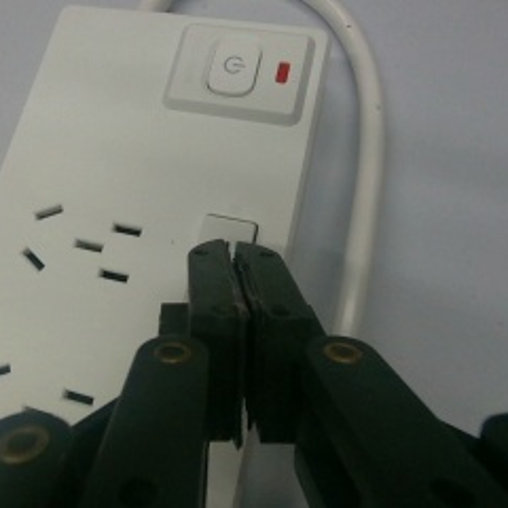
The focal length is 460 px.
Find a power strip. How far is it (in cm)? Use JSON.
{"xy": [100, 202], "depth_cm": 12.6}
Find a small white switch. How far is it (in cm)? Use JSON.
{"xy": [231, 227], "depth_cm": 11.8}
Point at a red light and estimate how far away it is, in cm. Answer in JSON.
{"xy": [284, 70], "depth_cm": 12.5}
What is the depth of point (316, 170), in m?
0.145
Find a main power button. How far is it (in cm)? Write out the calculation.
Position in the image: (231, 68)
Edges: (212, 63), (258, 72)
Size in the image = √((258 - 212)² + (72 - 63)²) = 47 px
Real size ≈ 1.3 cm
Distance from the camera = focal length × real size / size in the image = 460 × 1.3 / 47 = 12.7 cm
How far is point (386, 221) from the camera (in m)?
0.137
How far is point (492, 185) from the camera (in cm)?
13.6
